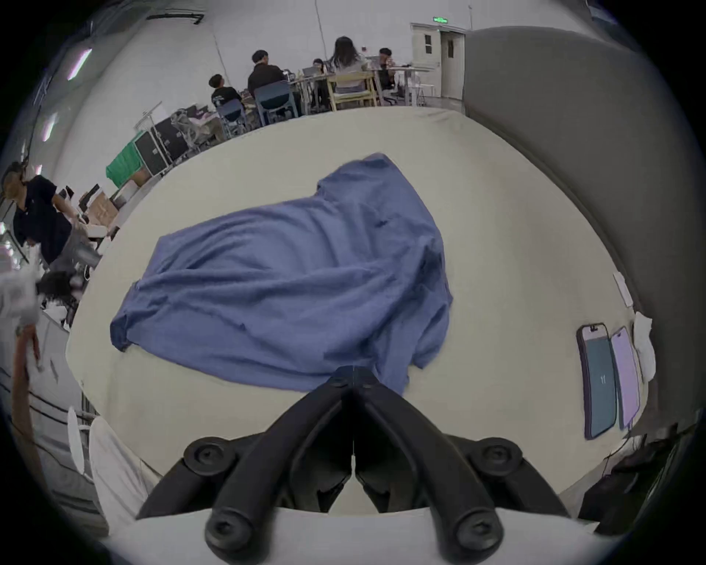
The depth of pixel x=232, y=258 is 0.317 meters.
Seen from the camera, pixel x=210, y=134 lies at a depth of 2.541 meters.
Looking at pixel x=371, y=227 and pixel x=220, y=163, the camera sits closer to pixel x=371, y=227.
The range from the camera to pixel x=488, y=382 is 0.176 meters.
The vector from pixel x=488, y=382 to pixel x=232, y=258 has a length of 0.402 meters.
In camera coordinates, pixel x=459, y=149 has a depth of 0.471 meters.
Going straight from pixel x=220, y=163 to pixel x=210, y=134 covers 3.455 meters.
